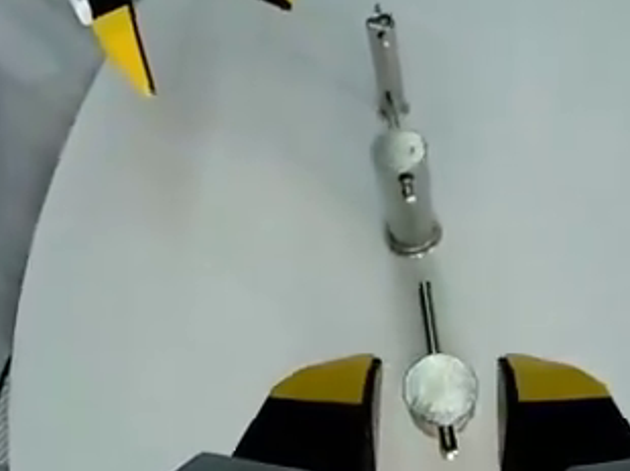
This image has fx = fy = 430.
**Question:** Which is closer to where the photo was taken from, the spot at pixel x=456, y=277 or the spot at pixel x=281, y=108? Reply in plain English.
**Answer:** It looks like the spot at pixel x=456, y=277 is nearer.

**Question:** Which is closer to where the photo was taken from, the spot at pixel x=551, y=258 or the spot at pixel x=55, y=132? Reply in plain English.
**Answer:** It looks like the spot at pixel x=551, y=258 is nearer.

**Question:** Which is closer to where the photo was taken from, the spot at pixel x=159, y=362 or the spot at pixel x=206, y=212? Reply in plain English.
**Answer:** It looks like the spot at pixel x=159, y=362 is nearer.

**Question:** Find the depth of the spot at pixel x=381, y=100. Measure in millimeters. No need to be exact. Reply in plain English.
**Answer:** It's about 229 mm away.

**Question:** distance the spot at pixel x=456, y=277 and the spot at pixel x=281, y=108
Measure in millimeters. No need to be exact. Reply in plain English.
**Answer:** 150 mm or so.

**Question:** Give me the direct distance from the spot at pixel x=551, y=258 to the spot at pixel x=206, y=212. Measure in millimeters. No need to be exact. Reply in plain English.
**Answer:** Estimated: 180 mm.

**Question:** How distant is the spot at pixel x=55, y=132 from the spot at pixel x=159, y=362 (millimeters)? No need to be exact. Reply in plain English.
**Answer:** Estimated: 266 mm.

